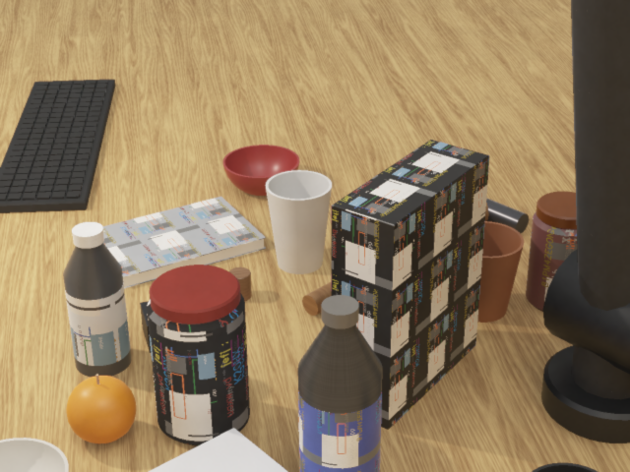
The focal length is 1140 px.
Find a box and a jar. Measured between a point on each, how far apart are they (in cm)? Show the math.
Box: at (414, 265), depth ≈ 103.8 cm
Jar: at (199, 353), depth ≈ 101.7 cm
Offset in the image plane ≈ 20.9 cm
Depth offset = 103.8 − 101.7 = 2.1 cm
Total distance = √(offset in the image plane² + depth offset²) = √(20.9² + 2.1²) = 21.0 cm
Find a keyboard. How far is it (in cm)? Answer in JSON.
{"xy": [56, 147], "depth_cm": 162.3}
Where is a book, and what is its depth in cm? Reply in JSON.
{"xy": [180, 239], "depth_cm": 138.9}
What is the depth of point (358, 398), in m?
0.92
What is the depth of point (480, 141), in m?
1.67
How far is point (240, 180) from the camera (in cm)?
148.8
